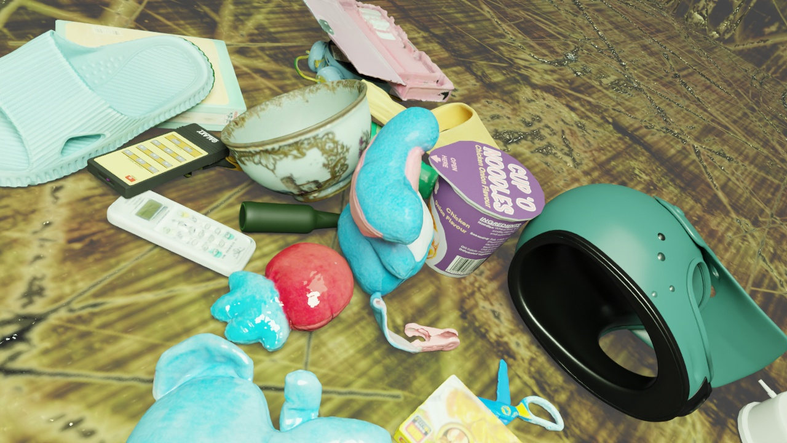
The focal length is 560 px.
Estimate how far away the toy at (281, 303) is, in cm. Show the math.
Endpoints: (224, 334), (350, 269)
Real size ≈ 12.9 cm
Size in pixels = sqrt((350 - 224)^2 + (334 - 269)^2) = 142 px
Distance from the camera = focal length * real size / size in pixels = 560 * 12.9 / 142 = 50.9 cm
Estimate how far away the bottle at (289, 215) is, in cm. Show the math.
Endpoints: (239, 216), (339, 217)
Real size ≈ 10.7 cm
Size in pixels = sqrt((339 - 239)^2 + (217 - 216)^2) = 100 px
Distance from the camera = focal length * real size / size in pixels = 560 * 10.7 / 100 = 59.9 cm
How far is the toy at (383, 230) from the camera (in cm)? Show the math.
Endpoints: (409, 107), (395, 348)
Real size ≈ 22.8 cm
Size in pixels = sqrt((409 - 395)^2 + (348 - 107)^2) = 241 px
Distance from the camera = focal length * real size / size in pixels = 560 * 22.8 / 241 = 53.0 cm
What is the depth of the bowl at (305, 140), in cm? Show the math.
Endpoints: (220, 138), (370, 138)
Real size ≈ 15.9 cm
Size in pixels = 370 - 220 = 150 px
Distance from the camera = focal length * real size / size in pixels = 560 * 15.9 / 150 = 59.4 cm
